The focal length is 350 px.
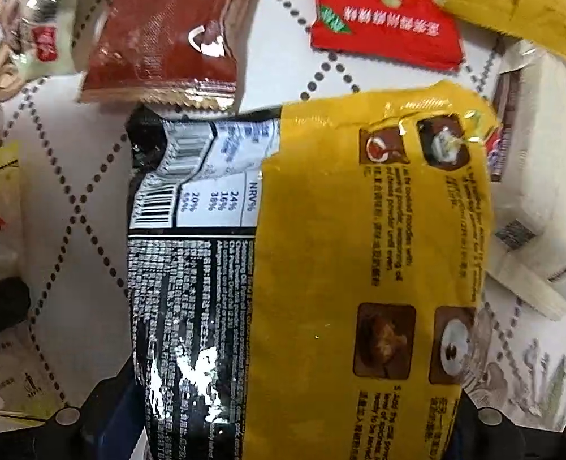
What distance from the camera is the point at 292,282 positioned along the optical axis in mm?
81

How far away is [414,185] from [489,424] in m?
0.064

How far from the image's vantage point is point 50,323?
13.8 centimetres

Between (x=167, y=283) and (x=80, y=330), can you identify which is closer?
(x=167, y=283)

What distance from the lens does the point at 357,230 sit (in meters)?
0.079

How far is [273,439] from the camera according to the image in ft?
0.235

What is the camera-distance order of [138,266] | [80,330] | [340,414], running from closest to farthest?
[340,414], [138,266], [80,330]

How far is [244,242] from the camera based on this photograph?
0.284 ft

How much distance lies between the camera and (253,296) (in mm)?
83

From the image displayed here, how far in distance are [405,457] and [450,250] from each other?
1.93 inches

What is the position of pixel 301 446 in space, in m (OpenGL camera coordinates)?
(0.004, -0.050, -0.070)

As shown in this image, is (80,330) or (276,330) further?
(80,330)

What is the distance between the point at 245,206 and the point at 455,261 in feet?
0.175

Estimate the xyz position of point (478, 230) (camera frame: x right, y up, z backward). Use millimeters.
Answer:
(47, 0, -75)

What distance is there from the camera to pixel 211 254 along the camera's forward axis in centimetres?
8.7

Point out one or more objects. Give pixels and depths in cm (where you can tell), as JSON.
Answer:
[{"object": "brown packet", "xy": [167, 31]}, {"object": "large yellow-and-black noodle packet", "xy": [337, 263], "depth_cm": 7.9}, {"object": "white packet", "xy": [546, 218]}]

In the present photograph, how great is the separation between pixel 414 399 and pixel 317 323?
2.9 cm

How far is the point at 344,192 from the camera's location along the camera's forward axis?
84 mm
